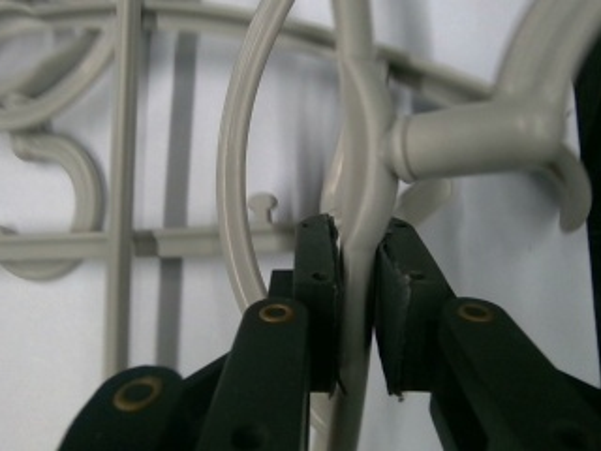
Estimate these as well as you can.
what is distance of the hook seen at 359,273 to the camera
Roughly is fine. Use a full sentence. The camera sees the hook seen at 359,273 at a depth of 9 cm.
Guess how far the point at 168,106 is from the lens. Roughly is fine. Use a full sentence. The distance between the lens and the point at 168,106 is 17 cm.
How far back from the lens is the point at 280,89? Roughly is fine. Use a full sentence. The depth of the point at 280,89 is 15 cm.
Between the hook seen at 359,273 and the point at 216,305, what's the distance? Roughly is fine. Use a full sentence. The vector from the hook seen at 359,273 to the point at 216,305 has a length of 8 cm.
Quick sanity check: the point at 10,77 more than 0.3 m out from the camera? No
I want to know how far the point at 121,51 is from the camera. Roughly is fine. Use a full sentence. The point at 121,51 is at a depth of 16 cm.
